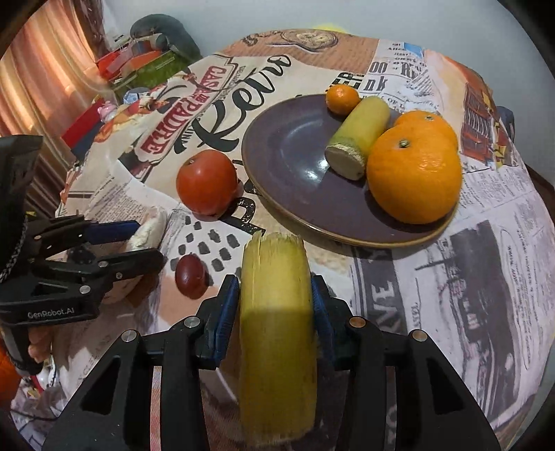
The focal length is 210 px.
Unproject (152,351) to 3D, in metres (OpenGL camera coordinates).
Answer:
(-0.044, -0.045, -0.061)

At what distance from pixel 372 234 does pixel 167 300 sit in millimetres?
141

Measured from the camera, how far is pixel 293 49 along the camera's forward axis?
0.311 m

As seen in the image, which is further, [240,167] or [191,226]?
[240,167]

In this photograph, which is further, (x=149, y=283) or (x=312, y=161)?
(x=312, y=161)

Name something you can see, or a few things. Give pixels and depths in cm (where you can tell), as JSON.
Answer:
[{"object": "purple plate", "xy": [295, 155], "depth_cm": 17.5}, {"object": "curtain", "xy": [44, 76]}, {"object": "small tangerine", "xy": [341, 99], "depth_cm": 18.0}, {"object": "dark red grape", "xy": [190, 275], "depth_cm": 12.6}, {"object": "red tomato", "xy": [206, 181], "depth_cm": 14.0}]

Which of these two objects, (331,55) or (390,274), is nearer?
(390,274)

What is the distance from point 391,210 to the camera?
0.116 meters

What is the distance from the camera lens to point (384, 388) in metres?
0.042

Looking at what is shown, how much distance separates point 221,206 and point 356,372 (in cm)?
13.5

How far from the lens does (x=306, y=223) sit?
123 millimetres

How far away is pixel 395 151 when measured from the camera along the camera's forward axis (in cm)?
10.2

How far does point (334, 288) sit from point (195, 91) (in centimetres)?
37.9

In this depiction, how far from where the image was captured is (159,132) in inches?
9.70

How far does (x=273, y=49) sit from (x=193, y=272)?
0.439 metres

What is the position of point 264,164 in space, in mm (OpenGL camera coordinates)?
(-5, 50, -158)

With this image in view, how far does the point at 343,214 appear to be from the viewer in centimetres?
13.8

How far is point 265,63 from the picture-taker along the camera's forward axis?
0.298 m
